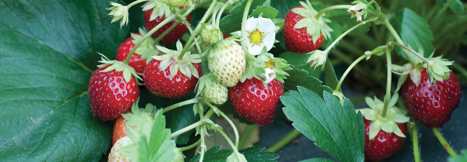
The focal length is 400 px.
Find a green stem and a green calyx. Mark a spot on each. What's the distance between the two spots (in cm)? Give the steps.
Green stem: pixel (387, 81), depth: about 20.5 cm
Green calyx: pixel (386, 120), depth: about 22.4 cm
Difference across the image: about 2.2 cm
Depth difference = 22.4 - 20.5 = 1.9 cm
Straight-line distance = sqrt(difference across the image^2 + depth difference^2) = sqrt(2.2^2 + 1.9^2) = 2.9 cm
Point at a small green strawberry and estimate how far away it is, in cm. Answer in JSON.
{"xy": [227, 62], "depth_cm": 17.3}
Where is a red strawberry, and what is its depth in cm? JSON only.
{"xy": [432, 99], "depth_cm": 21.8}
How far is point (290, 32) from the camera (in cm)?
21.9
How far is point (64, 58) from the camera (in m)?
0.244
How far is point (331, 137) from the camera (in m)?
0.198
